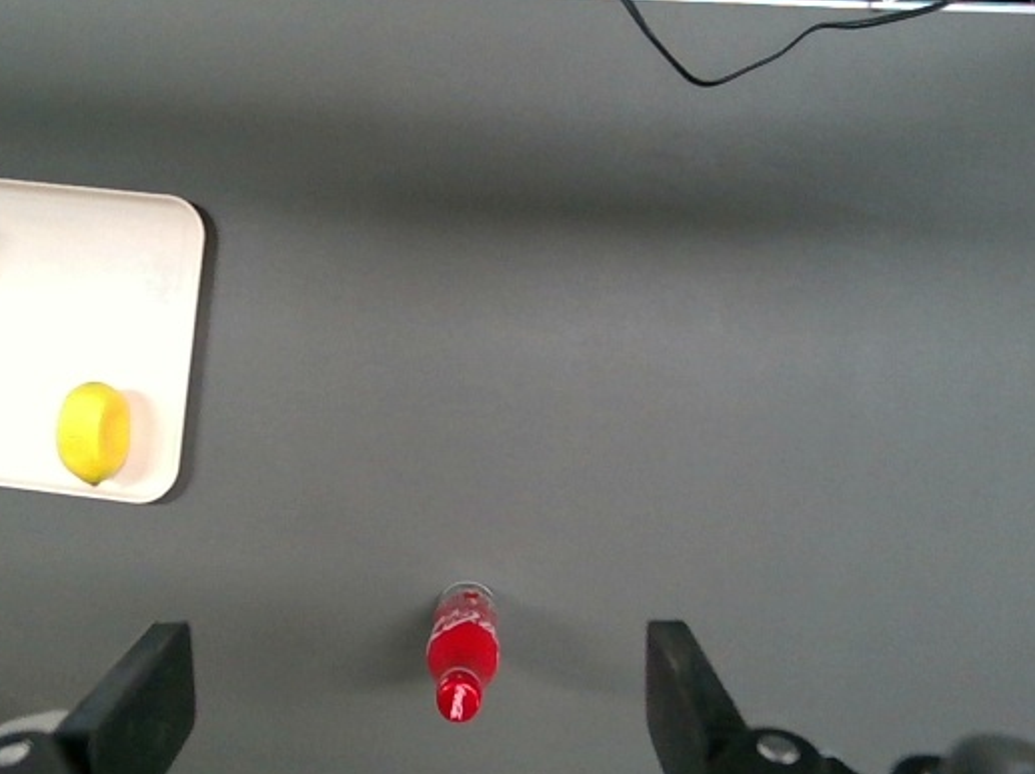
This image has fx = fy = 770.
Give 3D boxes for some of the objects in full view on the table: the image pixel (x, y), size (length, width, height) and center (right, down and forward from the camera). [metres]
- red soda bottle: [463, 643], [0.047, 0.043, 0.186], [-0.038, 0.183, 0.568] m

